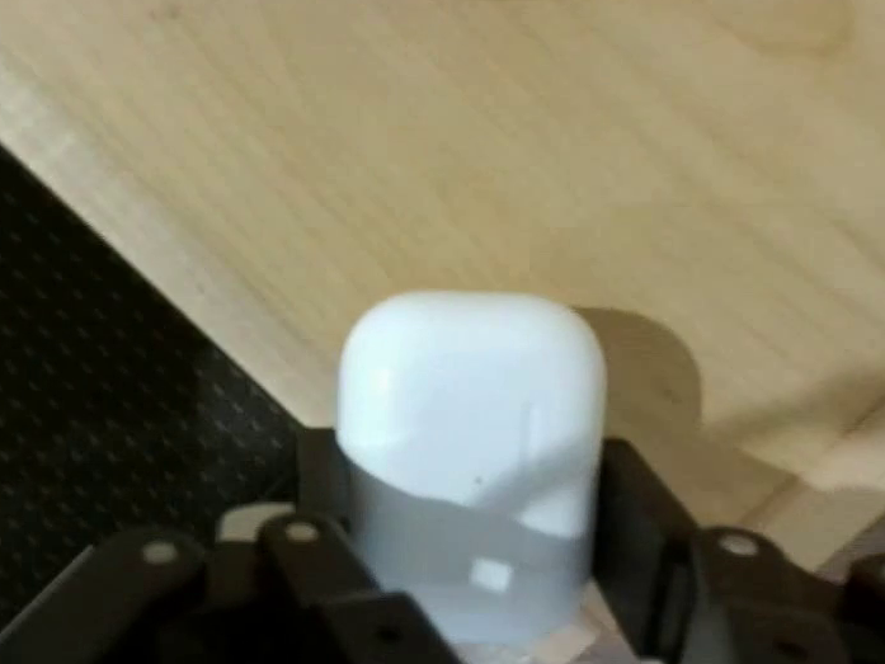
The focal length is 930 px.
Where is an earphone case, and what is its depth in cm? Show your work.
Location: (470, 394)
Edges: (344, 458), (597, 474)
Apparent size = sqrt((597 - 344)^2 + (474 - 458)^2) = 254 px
Physical size: about 4.1 cm
Depth = focal length * physical size / apparent size = 930 * 4.1 / 254 = 15.0 cm
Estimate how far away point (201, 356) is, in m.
0.97
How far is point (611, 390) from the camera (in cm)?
19.4
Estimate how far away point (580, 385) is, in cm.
15.0
